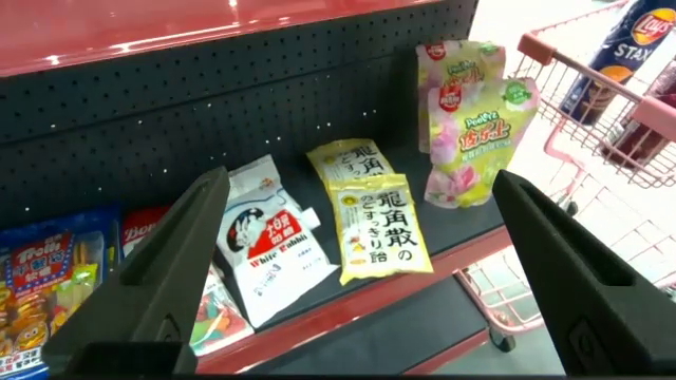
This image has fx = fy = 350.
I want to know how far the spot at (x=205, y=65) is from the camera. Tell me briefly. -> Roughly 485 mm.
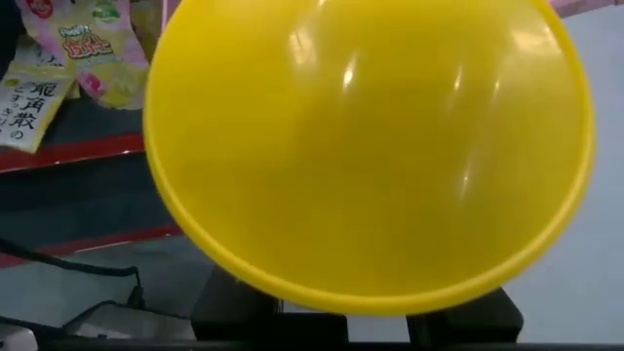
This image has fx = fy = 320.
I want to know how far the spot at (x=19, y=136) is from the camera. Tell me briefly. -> Roughly 571 mm.
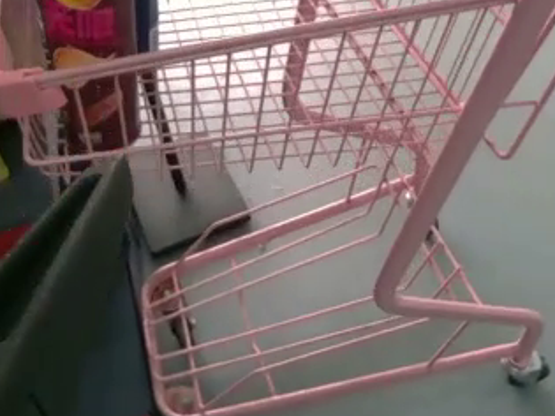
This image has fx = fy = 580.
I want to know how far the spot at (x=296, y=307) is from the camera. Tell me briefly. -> Roughly 1108 mm.
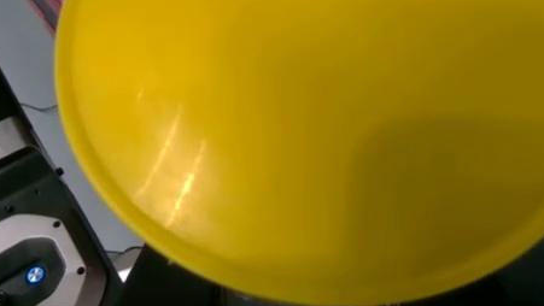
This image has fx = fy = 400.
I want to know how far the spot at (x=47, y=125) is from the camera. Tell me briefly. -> Roughly 1391 mm.
